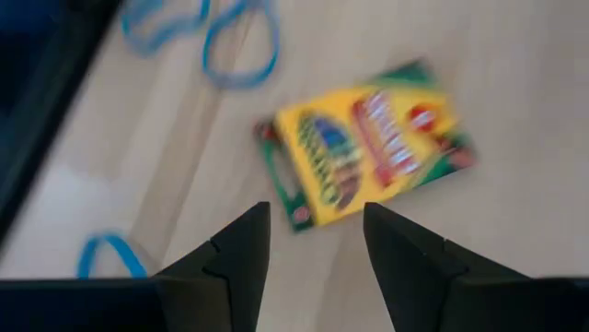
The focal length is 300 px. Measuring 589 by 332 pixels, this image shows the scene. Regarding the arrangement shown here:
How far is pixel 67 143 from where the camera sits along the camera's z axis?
0.189 m

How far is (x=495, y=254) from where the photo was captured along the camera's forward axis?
170 millimetres

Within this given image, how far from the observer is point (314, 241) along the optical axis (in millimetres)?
174

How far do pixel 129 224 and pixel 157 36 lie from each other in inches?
4.94

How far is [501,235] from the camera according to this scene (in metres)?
0.172

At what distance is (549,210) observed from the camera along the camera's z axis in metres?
0.175

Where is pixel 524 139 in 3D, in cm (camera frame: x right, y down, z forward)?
(14.3, -1.5, 18.3)

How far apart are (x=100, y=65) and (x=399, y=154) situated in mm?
203

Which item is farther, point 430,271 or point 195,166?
point 195,166

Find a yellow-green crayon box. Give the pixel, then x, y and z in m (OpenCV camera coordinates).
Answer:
(369, 151), at (0.044, -0.007, 0.175)

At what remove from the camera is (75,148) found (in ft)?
0.619

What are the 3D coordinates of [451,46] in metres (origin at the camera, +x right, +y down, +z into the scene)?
(0.105, -0.077, 0.197)

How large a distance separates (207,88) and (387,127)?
4.58 inches

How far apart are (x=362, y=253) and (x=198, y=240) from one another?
0.096 meters

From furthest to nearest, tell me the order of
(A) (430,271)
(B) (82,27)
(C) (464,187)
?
(B) (82,27), (C) (464,187), (A) (430,271)

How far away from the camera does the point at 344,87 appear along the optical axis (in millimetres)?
192

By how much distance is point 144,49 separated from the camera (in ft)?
0.660

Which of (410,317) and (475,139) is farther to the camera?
(475,139)
